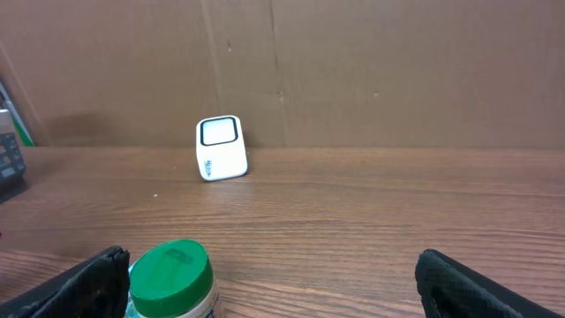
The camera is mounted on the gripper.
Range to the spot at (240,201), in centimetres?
Somewhere near 47.0 centimetres.

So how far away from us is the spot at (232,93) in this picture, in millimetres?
It's roughly 638 millimetres from the lens.

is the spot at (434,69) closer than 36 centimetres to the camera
no

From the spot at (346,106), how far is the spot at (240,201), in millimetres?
That's roughly 292 millimetres.

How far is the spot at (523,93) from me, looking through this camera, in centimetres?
That's 49.5 centimetres.

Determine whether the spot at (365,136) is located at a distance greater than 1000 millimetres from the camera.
no

